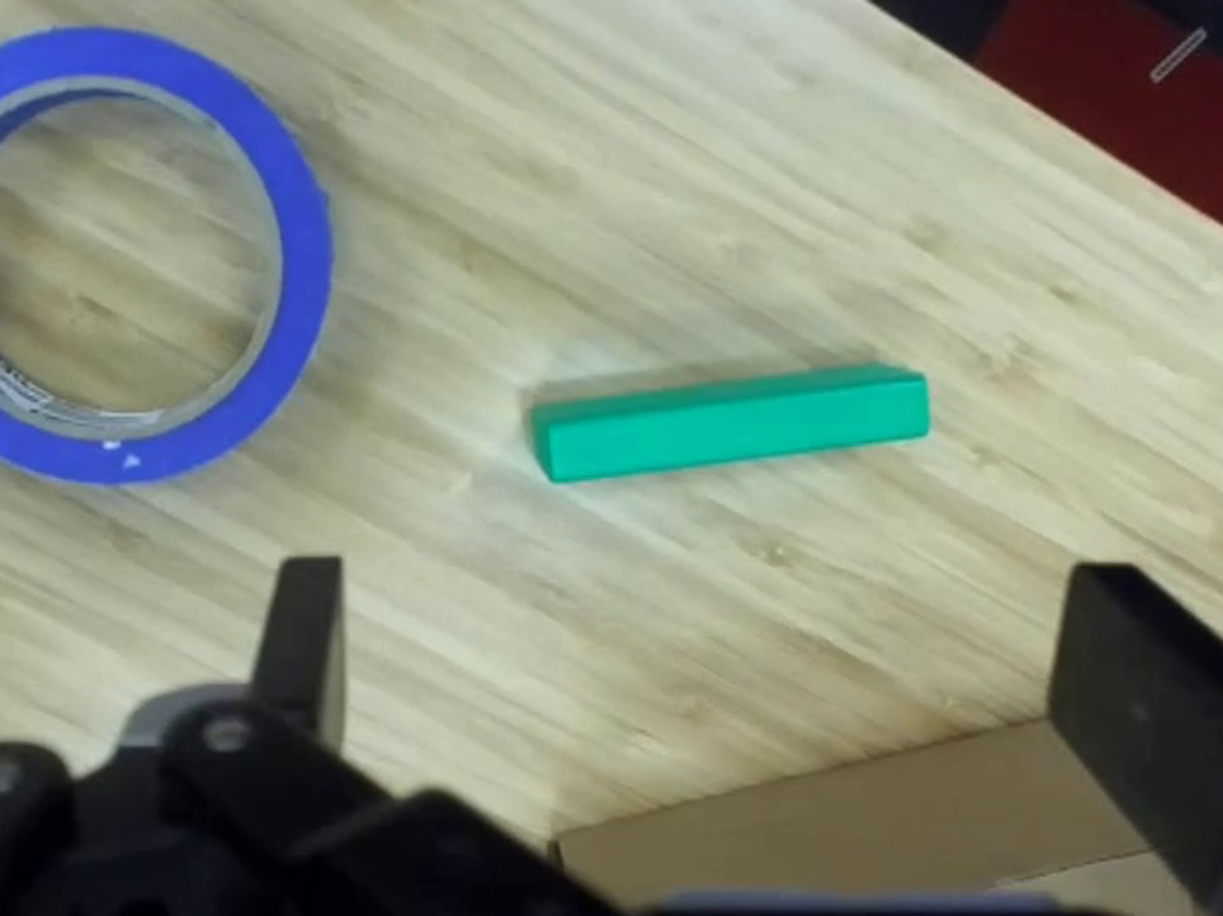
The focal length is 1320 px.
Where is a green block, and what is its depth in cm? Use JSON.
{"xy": [732, 425], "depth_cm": 30.6}
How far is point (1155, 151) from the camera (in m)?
1.181
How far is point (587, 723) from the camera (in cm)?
35.0
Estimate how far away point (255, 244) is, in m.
0.319
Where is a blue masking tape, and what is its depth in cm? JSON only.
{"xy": [303, 244], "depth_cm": 29.7}
